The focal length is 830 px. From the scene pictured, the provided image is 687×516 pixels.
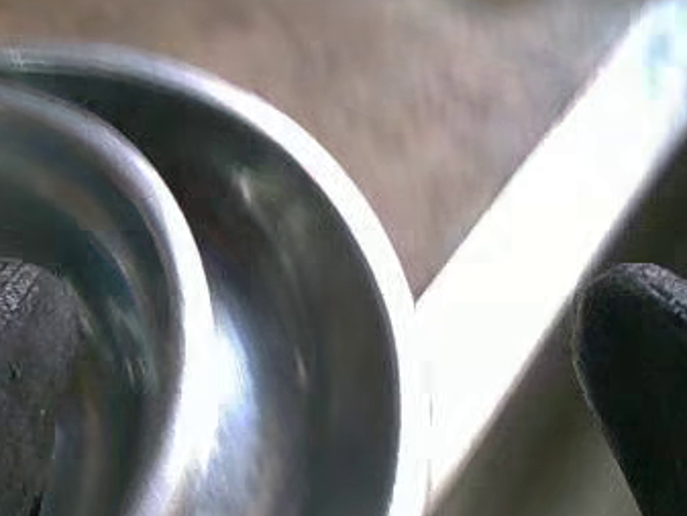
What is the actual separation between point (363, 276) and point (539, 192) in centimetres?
7.7

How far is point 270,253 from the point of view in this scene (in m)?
0.17

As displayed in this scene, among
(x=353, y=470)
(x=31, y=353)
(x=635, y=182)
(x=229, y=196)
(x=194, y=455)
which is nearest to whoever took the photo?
(x=31, y=353)

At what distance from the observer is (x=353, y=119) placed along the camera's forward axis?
23.2cm

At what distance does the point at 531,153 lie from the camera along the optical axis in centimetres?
22.6

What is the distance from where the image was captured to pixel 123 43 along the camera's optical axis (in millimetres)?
250

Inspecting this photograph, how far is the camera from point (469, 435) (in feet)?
0.54

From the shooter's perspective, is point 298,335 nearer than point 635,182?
Yes

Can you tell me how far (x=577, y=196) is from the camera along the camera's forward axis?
21.6cm

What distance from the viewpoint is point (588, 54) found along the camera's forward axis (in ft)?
0.84

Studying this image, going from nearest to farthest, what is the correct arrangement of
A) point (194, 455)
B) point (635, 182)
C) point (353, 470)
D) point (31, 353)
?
point (31, 353), point (194, 455), point (353, 470), point (635, 182)

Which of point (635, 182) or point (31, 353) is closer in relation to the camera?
point (31, 353)

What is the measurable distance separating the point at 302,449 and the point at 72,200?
0.06 m

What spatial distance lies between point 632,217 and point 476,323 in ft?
0.20

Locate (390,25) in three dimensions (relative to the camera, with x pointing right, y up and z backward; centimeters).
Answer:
(1.5, 7.4, -26.2)

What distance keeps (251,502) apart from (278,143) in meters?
0.08

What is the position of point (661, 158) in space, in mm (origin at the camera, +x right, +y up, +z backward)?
(84, 27, -229)

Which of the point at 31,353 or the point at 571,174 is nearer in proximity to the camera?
the point at 31,353

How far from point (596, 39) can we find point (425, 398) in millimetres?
162

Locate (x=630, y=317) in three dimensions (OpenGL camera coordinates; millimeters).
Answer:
(31, -6, -94)

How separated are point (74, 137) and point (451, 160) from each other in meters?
0.11

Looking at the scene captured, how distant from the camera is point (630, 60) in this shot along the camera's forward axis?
0.25 metres

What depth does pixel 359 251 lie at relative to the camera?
16.1 cm
